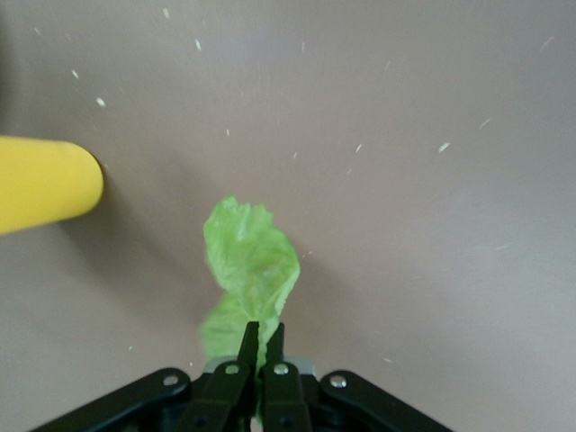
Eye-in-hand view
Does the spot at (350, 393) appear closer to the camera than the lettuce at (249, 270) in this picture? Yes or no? yes
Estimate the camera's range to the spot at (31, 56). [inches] 8.4 in
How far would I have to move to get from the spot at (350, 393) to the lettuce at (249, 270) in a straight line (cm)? 9.5 cm
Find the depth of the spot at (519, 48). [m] 0.206 m
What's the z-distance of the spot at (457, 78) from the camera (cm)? 21.0 cm
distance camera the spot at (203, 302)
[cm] 23.4 cm
